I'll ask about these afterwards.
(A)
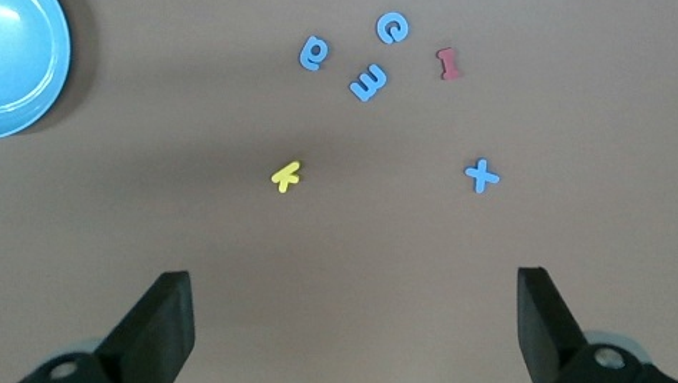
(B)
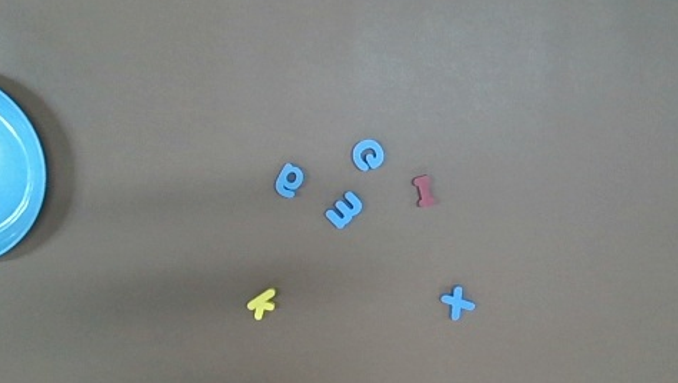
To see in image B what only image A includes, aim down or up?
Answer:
down
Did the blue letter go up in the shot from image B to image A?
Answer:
yes
